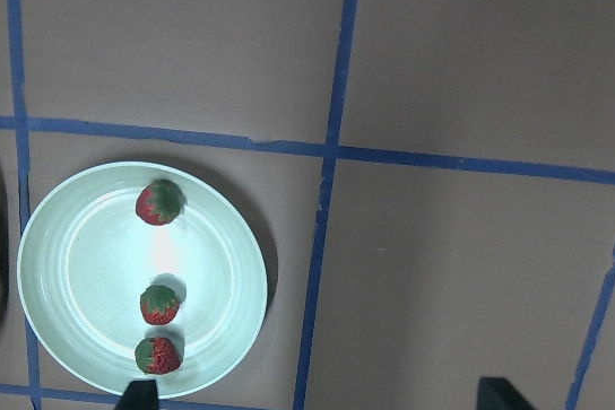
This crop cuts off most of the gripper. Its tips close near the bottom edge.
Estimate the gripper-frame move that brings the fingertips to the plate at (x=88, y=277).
17.4 cm to the left, 3.0 cm down and 27.4 cm forward

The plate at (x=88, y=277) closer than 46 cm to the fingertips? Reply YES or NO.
YES

